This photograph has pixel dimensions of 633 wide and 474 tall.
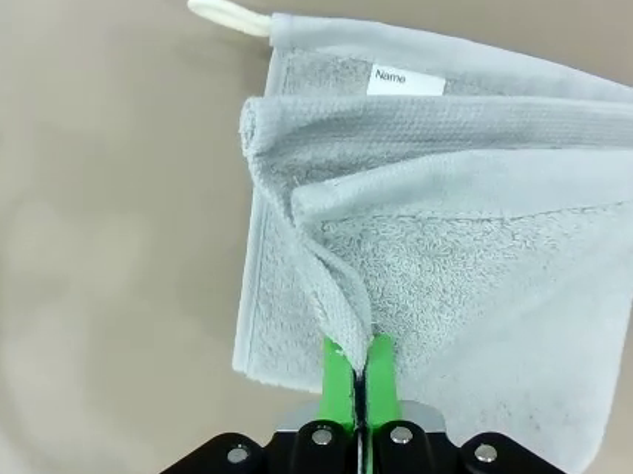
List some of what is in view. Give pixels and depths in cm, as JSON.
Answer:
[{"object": "cream-white towel", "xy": [491, 257], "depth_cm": 19.4}, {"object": "small white name label", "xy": [405, 79], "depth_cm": 20.4}]

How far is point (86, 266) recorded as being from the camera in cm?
26.1

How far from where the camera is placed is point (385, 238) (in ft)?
0.63

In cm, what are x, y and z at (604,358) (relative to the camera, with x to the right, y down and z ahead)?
(12.7, 5.5, 21.0)

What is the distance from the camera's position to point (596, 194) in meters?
0.18

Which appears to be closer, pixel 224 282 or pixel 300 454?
pixel 300 454

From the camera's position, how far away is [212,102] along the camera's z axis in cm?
22.7

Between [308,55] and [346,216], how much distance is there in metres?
0.07

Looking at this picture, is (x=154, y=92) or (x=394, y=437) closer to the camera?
(x=394, y=437)

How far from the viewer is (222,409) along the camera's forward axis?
0.28 meters

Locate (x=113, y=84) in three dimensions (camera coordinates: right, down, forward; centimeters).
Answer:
(-9.5, -7.0, 23.0)

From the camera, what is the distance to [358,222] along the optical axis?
19.1 cm

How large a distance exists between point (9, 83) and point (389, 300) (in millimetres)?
215

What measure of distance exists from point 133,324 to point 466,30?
0.21m

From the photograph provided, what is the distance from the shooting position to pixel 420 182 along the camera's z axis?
18.7cm

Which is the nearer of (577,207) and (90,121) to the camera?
(577,207)

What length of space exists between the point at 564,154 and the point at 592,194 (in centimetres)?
2.1

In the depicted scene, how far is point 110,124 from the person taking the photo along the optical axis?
23.6cm
